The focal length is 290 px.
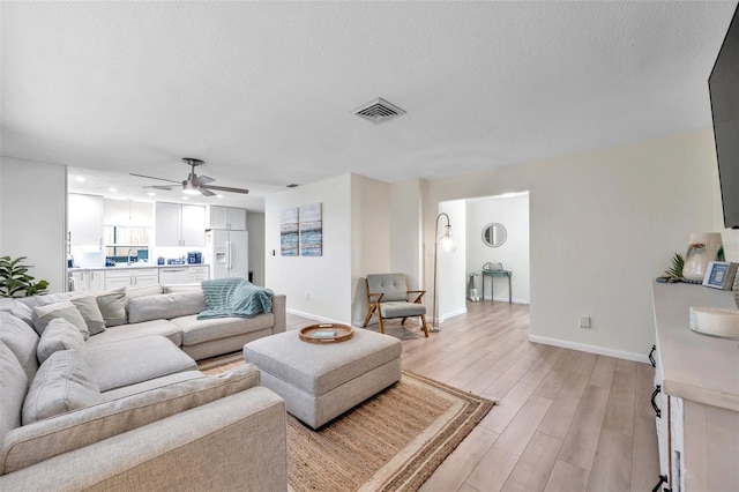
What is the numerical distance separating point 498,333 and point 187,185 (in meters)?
4.44

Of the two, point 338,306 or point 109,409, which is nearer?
point 109,409

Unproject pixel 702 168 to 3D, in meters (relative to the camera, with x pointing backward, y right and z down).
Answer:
(-2.72, 3.11, -0.73)

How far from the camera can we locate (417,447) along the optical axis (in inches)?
69.2

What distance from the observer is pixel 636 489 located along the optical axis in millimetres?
1457

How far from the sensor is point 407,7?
1.36m

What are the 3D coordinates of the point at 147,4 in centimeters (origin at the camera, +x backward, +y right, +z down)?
(-133, -101, -110)

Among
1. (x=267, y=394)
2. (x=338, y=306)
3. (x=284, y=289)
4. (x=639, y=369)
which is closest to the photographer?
(x=267, y=394)

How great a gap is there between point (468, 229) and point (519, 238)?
3.84ft

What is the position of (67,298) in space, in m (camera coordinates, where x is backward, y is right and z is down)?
(-2.67, -2.76, 0.48)

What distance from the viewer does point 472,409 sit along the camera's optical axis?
7.07 ft

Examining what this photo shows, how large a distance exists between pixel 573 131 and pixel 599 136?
1.24 feet

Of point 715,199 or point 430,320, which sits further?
point 430,320

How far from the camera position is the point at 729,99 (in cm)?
121

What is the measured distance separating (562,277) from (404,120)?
2.68m

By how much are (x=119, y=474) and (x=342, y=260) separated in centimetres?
374

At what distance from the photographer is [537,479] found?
5.02ft

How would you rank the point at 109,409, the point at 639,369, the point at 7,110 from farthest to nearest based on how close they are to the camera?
the point at 639,369 → the point at 7,110 → the point at 109,409

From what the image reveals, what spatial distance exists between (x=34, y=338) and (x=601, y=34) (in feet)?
12.1

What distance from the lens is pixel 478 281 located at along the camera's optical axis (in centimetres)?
696

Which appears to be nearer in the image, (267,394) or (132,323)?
(267,394)

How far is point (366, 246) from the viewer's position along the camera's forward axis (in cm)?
461

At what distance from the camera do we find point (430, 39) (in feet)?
5.13
